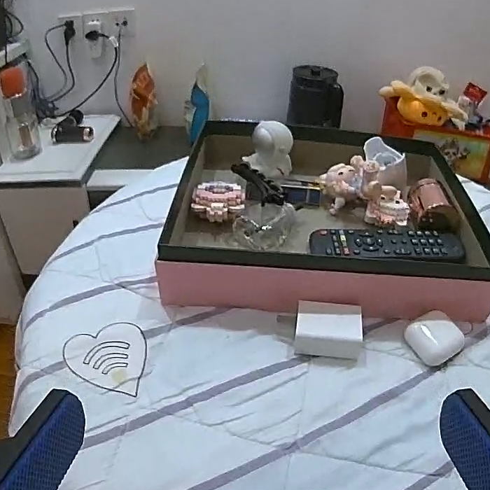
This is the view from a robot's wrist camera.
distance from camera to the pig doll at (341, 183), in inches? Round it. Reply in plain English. From where the picture was taken, the pig doll at (341, 183) is about 17 in away.
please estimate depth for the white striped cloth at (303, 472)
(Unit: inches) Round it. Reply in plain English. The range from the camera to the white striped cloth at (303, 472) is 10 in.
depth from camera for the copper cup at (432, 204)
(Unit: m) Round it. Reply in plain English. The range from the camera to the copper cup at (432, 204) is 0.40 m.
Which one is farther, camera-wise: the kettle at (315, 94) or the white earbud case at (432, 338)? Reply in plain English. Of the pair the kettle at (315, 94) and the white earbud case at (432, 338), the one farther out is the kettle.
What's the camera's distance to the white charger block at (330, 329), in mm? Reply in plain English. The distance from the camera to the white charger block at (330, 329) is 312 mm.
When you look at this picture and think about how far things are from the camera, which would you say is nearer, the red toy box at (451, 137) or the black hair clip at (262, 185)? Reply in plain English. Measured from the camera, the closer of the red toy box at (451, 137) and the black hair clip at (262, 185) is the black hair clip.
